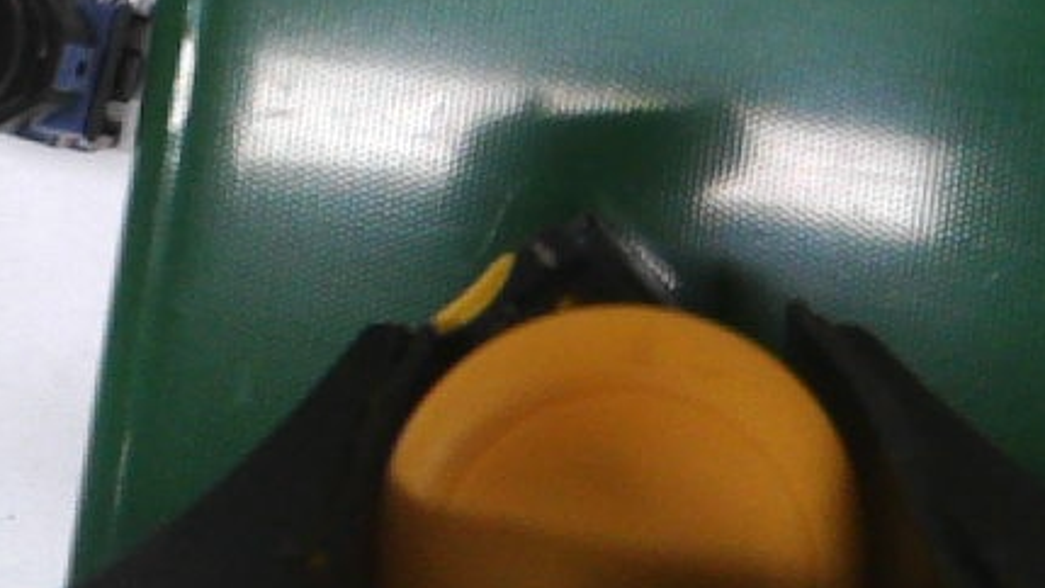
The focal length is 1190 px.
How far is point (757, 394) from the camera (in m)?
0.099
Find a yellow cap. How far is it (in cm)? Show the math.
Position in the image: (620, 518)
Opposite edges: (382, 536), (859, 536)
Apparent size = 859 - 382 = 477 px
Actual size ~ 3.8 cm
Distance from the camera = focal length * actual size / apparent size = 1190 * 3.8 / 477 = 9.5 cm
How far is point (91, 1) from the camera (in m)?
0.212
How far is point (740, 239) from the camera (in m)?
0.162
